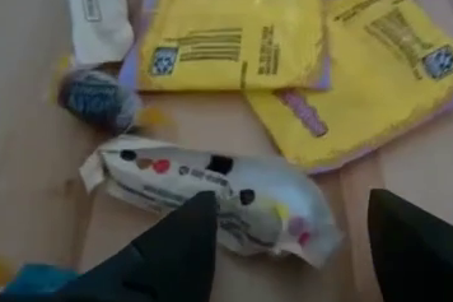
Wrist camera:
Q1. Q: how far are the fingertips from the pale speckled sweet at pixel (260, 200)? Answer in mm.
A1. approximately 7 millimetres

